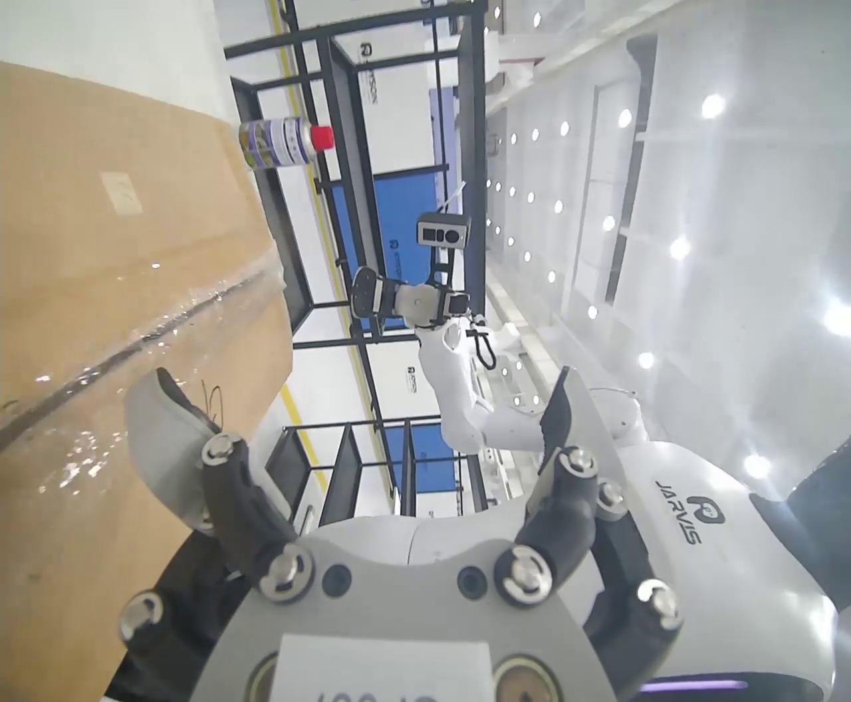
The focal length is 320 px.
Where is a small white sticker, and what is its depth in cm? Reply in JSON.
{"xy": [120, 189], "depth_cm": 14.7}
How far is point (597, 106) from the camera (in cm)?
432.6
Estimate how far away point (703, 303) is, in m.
3.665
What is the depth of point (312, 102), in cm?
242.2
